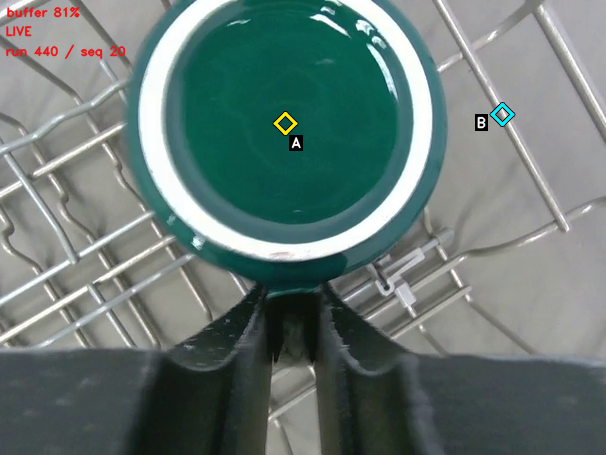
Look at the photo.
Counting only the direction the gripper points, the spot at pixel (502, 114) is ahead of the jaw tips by 9.5 cm.
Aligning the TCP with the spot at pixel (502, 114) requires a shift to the right.
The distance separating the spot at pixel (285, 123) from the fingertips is 7.1 cm.
